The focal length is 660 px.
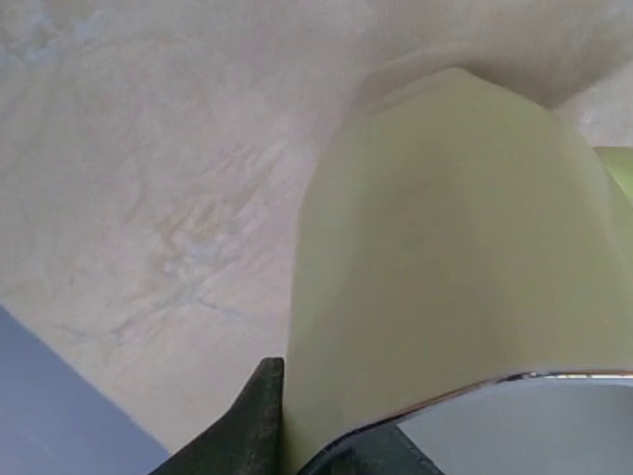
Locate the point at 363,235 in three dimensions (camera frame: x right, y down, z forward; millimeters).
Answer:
(9, 0, 122)

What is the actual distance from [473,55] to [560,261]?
0.096 m

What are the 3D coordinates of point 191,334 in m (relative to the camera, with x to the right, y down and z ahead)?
(-0.047, 0.037, 0.255)

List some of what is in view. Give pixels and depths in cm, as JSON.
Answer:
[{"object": "pale green mug", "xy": [482, 256], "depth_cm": 10.3}]

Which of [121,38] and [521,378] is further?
[121,38]

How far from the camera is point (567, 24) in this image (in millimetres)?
172

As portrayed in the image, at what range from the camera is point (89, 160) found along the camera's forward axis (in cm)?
22.1

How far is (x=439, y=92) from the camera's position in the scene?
154mm

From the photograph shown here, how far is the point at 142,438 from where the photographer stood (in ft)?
0.985

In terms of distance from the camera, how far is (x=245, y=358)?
256 mm

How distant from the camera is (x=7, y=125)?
220mm

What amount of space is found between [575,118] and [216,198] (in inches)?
4.47

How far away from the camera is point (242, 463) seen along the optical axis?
0.280ft

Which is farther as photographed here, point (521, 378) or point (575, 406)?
point (575, 406)

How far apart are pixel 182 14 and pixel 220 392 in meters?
0.148

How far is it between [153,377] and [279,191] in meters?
0.106

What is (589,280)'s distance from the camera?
0.097 metres

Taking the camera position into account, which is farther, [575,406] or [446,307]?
[575,406]
